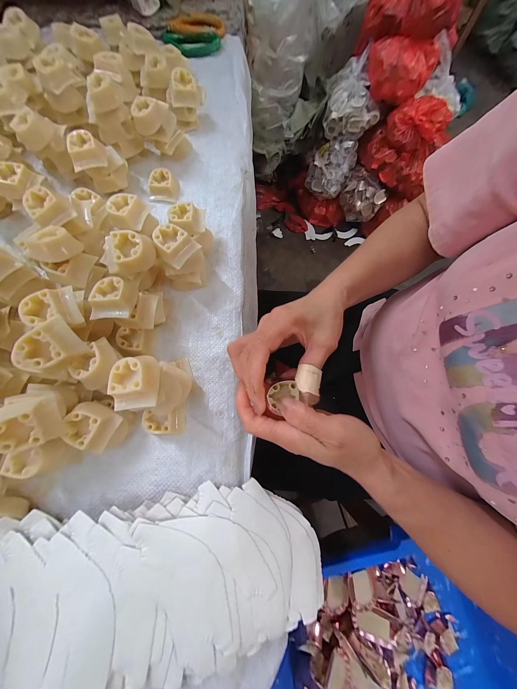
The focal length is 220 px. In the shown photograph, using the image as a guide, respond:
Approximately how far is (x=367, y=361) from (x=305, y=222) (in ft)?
3.49

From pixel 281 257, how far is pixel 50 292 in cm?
101.2

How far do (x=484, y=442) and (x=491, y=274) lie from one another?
12.5 cm

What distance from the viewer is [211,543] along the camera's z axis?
20.3cm

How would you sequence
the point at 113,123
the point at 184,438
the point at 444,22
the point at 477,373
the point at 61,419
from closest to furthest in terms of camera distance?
the point at 477,373
the point at 61,419
the point at 184,438
the point at 113,123
the point at 444,22

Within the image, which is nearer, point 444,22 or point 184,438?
point 184,438

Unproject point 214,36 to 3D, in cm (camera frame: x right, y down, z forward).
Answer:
(-7.5, -52.3, 38.1)

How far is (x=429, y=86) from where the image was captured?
841 mm

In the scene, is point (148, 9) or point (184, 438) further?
point (148, 9)

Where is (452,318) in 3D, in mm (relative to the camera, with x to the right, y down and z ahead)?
(165, -22, 191)

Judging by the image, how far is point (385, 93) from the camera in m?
0.80

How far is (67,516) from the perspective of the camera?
0.22 metres

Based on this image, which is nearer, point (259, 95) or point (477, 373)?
point (477, 373)

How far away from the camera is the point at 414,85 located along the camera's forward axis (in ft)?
2.61

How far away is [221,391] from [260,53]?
1065 millimetres

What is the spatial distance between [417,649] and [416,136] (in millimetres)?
1377

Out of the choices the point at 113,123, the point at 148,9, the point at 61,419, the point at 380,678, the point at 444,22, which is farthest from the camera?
the point at 444,22

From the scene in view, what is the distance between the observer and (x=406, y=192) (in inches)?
37.07

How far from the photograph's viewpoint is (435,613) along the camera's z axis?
0.41 meters

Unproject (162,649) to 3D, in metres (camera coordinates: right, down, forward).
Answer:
(-0.078, 0.247, 0.182)

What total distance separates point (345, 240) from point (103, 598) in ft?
4.35

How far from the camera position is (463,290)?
0.19m

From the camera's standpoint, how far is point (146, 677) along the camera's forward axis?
179 millimetres
